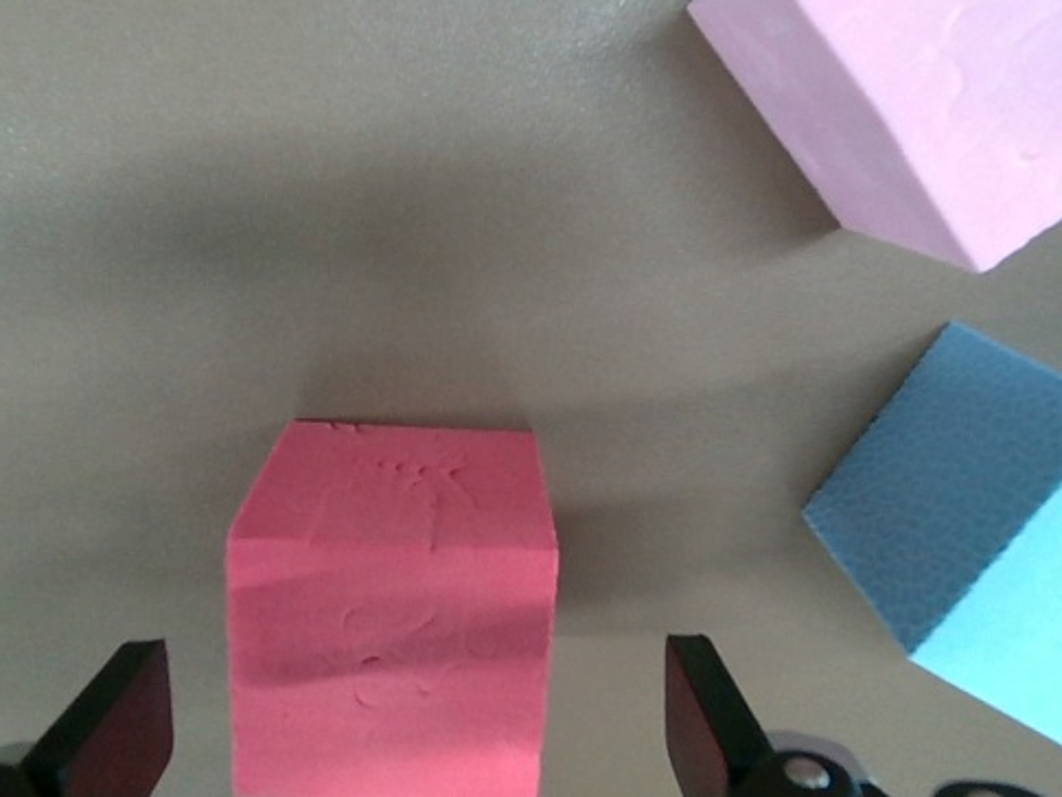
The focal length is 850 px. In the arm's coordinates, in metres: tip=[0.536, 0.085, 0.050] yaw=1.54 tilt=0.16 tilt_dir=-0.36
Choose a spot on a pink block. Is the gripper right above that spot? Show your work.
Pink block: at (388, 550)
Where the gripper would land: (418, 653)
Gap right in the image ≈ -0.006 m
Gap up in the image ≈ 0.022 m
Image right, in the arm's axes = (cos(yaw), sin(yaw)) = (cos(1.54), sin(1.54)) = (0.031, 1.000)
Image up, in the arm's axes = (-sin(yaw), cos(yaw)) = (-1.000, 0.031)
Move = gap right * image right + gap up * image up = -0.006 * (0.031, 1.000) + 0.022 * (-1.000, 0.031) = (-0.022, -0.005) m
Target = tip + move = (0.536, 0.085) + (-0.022, -0.005) = (0.514, 0.080) m
Distance to move = sqrt((-0.022)^2 + (-0.005)^2) = 0.023 m
Lined up (within 0.02 m)? 0.023 >= 0.02, so no
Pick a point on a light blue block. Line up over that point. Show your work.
Light blue block: at (997, 515)
Where the gripper would land: (418, 653)
Gap right in the image ≈ 0.107 m
Gap up in the image ≈ 0.028 m
Image right, in the arm's axes = (cos(yaw), sin(yaw)) = (cos(1.54), sin(1.54)) = (0.031, 1.000)
Image up, in the arm's axes = (-sin(yaw), cos(yaw)) = (-1.000, 0.031)
Move = gap right * image right + gap up * image up = 0.107 * (0.031, 1.000) + 0.028 * (-1.000, 0.031) = (-0.025, 0.108) m
Target = tip + move = (0.536, 0.085) + (-0.025, 0.108) = (0.511, 0.193) m
Distance to move = sqrt((-0.025)^2 + 0.108^2) = 0.111 m
Lined up to begin with (within 0.02 m)? 0.111 >= 0.02, so no
